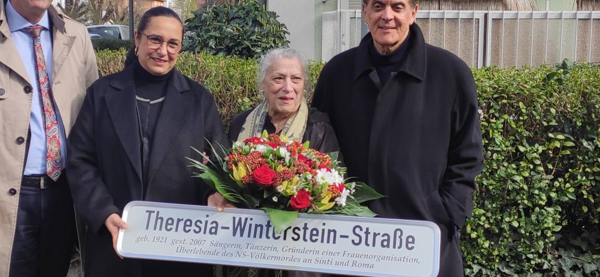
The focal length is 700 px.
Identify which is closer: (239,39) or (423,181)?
(423,181)

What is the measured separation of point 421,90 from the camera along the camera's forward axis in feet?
9.36

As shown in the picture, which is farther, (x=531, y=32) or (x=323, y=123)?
(x=531, y=32)

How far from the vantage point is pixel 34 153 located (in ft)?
9.55

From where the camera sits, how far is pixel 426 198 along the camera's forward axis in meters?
2.82

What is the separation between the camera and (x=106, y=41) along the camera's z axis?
1603 centimetres

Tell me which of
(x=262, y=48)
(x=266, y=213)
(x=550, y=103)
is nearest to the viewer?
(x=266, y=213)

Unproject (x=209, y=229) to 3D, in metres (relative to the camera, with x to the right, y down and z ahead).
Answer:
(-0.35, 0.35, 2.73)

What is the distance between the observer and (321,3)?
10088 millimetres

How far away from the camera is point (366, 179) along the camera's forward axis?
286cm

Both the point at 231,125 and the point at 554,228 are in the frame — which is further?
the point at 554,228

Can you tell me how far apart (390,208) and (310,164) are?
1.41 ft

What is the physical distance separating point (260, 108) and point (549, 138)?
5.68 feet

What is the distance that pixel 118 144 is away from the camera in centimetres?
281

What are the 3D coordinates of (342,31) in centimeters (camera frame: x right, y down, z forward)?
(50, -126, 820)

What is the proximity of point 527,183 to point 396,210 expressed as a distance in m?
1.39

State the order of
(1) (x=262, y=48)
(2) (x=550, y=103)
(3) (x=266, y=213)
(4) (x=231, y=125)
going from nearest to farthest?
(3) (x=266, y=213) < (4) (x=231, y=125) < (2) (x=550, y=103) < (1) (x=262, y=48)

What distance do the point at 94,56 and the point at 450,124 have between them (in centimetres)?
164

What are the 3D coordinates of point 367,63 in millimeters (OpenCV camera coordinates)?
(284, -316, 2949)

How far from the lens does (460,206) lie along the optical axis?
2829 millimetres

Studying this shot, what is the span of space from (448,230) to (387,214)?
0.28 meters

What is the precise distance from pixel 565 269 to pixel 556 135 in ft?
2.62

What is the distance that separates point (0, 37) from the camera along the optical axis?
288cm
